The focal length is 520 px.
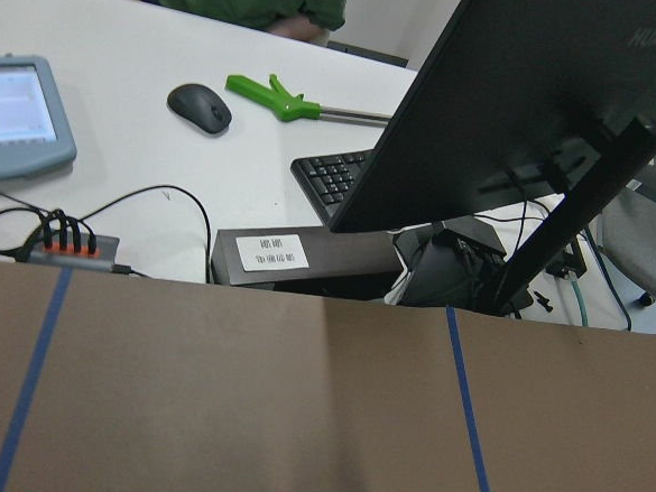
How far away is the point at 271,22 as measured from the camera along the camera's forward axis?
1301 millimetres

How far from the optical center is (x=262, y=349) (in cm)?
49.1

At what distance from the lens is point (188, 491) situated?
397 millimetres

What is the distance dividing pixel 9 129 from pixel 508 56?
59.2 cm

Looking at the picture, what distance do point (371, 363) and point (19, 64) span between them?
635mm

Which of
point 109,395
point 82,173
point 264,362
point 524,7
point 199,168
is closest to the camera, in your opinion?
point 524,7

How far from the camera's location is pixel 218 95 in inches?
32.42

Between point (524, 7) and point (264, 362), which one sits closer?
point (524, 7)

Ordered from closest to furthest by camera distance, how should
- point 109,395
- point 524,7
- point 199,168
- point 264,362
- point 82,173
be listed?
1. point 524,7
2. point 109,395
3. point 264,362
4. point 82,173
5. point 199,168

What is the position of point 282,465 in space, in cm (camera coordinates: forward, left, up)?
(43.0, 3.8, -18.3)

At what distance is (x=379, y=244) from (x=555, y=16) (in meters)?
0.342

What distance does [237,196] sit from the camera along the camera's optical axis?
742mm

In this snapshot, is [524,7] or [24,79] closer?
[524,7]

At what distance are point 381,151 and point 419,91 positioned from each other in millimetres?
71

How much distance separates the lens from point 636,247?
1531 mm

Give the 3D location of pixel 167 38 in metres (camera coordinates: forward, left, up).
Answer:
(0.926, 0.285, 0.368)

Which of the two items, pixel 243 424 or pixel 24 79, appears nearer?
pixel 243 424

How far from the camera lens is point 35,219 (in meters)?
0.614

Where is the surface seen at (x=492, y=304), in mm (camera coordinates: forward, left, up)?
(707, -225, -80)

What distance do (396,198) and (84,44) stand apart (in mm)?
618

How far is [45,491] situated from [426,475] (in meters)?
0.308

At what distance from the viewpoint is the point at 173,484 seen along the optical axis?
397mm

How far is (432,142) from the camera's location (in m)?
0.486
